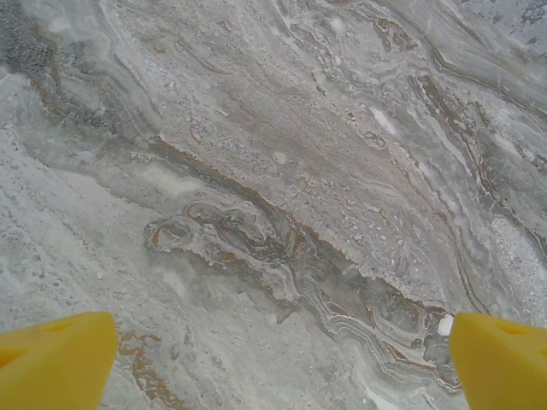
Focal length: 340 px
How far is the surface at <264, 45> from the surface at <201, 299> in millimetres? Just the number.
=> 214
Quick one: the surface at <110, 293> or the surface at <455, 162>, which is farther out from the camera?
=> surface at <455, 162>
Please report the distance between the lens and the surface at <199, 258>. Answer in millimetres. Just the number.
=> 205
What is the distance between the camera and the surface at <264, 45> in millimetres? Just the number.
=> 286
